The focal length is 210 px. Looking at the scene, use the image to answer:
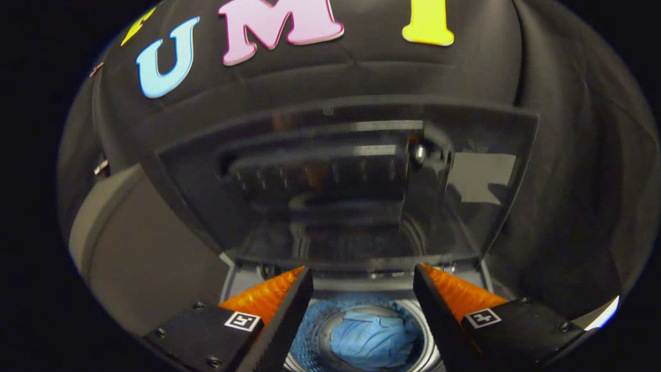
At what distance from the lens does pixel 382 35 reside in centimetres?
40.1

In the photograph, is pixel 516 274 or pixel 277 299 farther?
pixel 516 274

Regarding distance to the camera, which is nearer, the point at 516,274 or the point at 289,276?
the point at 289,276

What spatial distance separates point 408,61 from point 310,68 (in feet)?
0.910

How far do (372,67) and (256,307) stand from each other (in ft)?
2.008

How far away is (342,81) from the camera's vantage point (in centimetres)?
51.2

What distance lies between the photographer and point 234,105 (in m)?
0.574

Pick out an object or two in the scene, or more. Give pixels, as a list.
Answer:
- drum [308,347]
- blue clothes [372,339]
- glass lid [346,173]

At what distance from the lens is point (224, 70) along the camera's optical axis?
1.603 ft

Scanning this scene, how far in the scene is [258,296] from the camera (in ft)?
0.340

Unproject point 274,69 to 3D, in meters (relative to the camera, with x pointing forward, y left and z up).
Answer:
(0.495, 0.181, 0.385)

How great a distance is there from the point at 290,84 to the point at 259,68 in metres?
0.124

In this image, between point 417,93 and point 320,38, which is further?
point 417,93

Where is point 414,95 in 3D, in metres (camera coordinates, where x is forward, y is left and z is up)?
(0.511, -0.235, 0.308)

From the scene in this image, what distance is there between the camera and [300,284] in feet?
0.414

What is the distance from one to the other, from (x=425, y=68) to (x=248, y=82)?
1.733 feet

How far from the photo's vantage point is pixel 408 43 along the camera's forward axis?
40.5cm

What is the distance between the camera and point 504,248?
54.4cm
